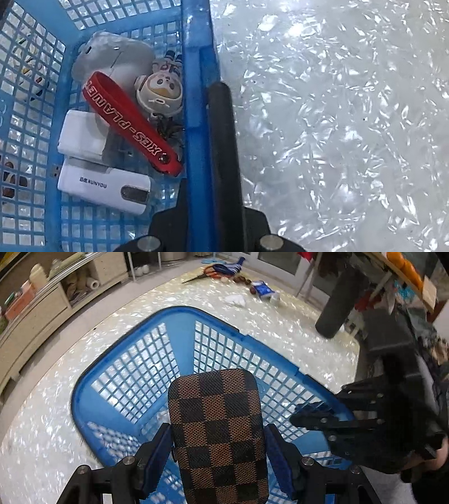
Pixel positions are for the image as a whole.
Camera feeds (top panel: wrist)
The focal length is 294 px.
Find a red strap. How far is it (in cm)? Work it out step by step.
Position in the image: (128, 127)
Opposite edges: (122, 137), (144, 116)
Size in the image = sqrt((144 - 122)^2 + (137 - 116)^2) = 30 px
Physical size ≈ 1.9 cm
Distance from the camera = focal length * physical size / size in the image = 294 * 1.9 / 30 = 18.6 cm
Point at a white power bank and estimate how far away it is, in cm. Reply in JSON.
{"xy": [104, 184], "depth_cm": 18.9}
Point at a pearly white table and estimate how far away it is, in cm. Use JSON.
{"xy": [371, 72], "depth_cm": 20.8}
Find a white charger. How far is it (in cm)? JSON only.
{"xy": [83, 139], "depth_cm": 19.4}
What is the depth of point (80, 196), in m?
0.192
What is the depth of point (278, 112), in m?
0.210
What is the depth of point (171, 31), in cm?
26.9
